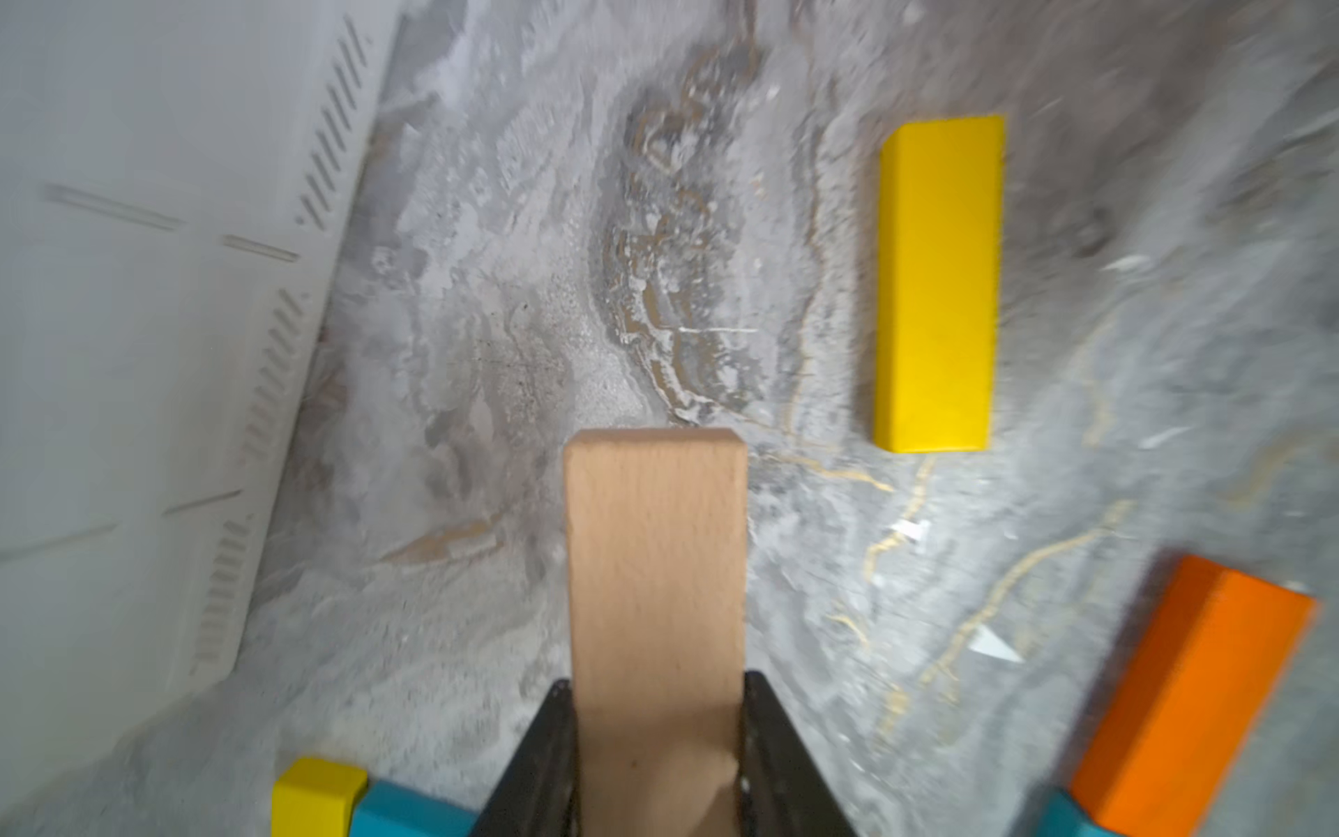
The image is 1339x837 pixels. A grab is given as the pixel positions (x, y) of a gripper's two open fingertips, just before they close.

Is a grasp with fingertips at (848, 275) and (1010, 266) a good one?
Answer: Yes

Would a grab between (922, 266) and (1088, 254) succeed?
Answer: No

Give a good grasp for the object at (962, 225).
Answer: [[842, 300], [1014, 292]]

